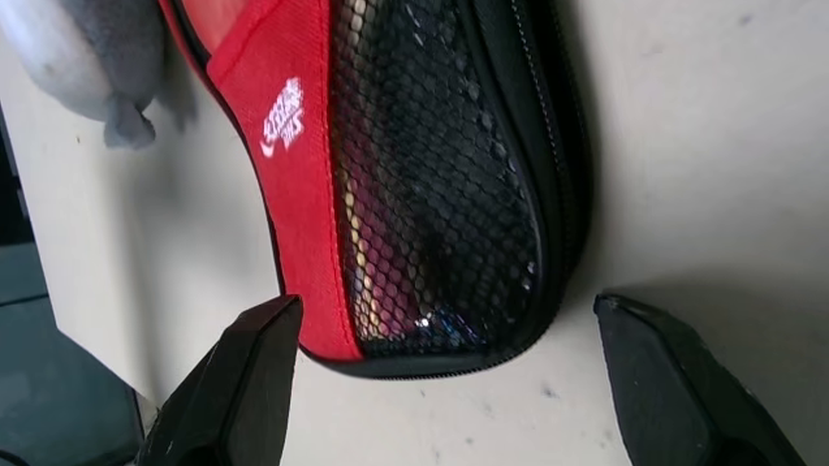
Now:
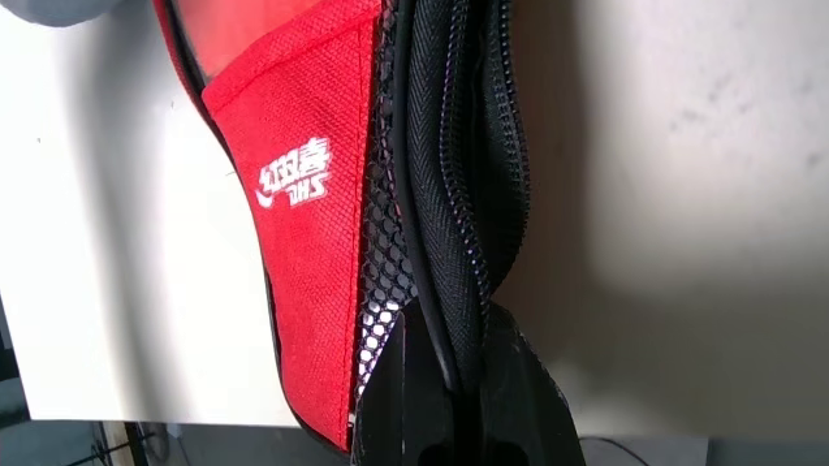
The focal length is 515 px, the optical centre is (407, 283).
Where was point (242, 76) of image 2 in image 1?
moved
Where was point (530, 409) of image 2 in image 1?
on the gripper
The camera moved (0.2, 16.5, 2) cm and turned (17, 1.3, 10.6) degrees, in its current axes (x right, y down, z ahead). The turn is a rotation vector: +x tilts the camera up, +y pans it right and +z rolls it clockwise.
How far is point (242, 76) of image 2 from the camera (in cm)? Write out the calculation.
In image 1: it moved, so can't triangulate
Estimated depth ~ 13.8 cm
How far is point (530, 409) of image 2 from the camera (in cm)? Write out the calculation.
In image 1: it moves with the camera, so can't triangulate
Estimated depth ~ 8.5 cm
